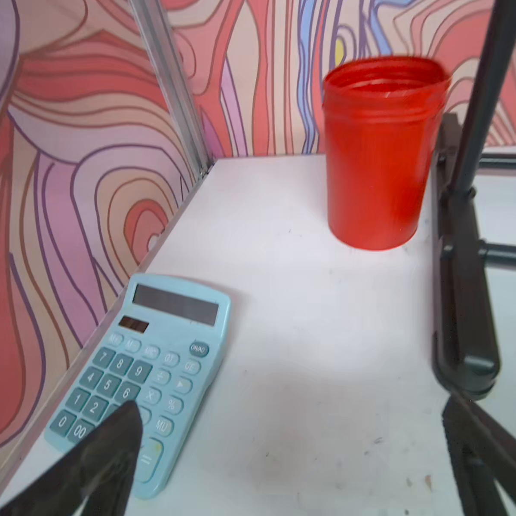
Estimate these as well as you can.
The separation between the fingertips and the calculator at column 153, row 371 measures 0.182 meters.
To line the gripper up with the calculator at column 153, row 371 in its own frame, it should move 0.105 meters left and 0.100 meters down.
